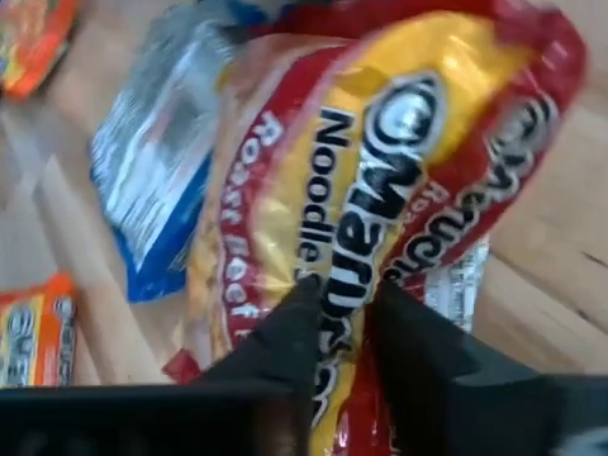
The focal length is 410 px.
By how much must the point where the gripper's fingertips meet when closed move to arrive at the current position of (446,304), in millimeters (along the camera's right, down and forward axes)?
(26, 2, 1)

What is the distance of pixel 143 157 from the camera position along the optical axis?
0.182 m

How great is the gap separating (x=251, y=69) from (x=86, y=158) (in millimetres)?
203

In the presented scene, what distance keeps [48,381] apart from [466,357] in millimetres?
242

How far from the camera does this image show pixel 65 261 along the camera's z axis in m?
0.274

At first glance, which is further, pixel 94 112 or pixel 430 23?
pixel 94 112

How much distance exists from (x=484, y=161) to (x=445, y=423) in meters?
0.058

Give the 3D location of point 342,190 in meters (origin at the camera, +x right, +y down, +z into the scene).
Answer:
(0.009, -0.009, 0.096)

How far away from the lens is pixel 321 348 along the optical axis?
92 millimetres

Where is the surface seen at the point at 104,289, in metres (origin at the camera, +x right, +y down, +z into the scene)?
(-0.115, 0.035, 0.236)

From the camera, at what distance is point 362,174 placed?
9.3cm

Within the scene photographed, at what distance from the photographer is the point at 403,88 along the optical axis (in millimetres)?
89

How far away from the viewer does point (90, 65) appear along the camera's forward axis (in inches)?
12.37

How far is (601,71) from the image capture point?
0.108 metres

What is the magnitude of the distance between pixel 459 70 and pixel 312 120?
0.034 m

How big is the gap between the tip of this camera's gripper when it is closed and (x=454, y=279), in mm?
29

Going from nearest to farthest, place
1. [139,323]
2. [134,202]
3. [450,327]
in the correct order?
[450,327]
[134,202]
[139,323]

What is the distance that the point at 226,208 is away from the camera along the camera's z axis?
0.378 feet

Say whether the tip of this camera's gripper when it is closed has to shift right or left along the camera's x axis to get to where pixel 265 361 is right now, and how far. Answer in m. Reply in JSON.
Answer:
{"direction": "left", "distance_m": 0.018}

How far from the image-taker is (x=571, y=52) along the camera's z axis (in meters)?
0.090

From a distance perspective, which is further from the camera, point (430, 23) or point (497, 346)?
point (497, 346)

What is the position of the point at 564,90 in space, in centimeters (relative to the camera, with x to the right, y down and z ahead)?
(5.9, -3.1, 9.1)

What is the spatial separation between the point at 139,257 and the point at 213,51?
0.303 feet

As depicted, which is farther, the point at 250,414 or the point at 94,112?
the point at 94,112

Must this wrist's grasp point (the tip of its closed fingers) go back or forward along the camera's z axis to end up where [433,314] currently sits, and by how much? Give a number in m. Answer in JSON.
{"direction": "back", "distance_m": 0.027}

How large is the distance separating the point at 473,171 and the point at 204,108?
0.107 m

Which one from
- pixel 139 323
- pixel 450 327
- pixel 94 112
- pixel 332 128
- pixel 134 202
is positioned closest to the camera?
pixel 450 327
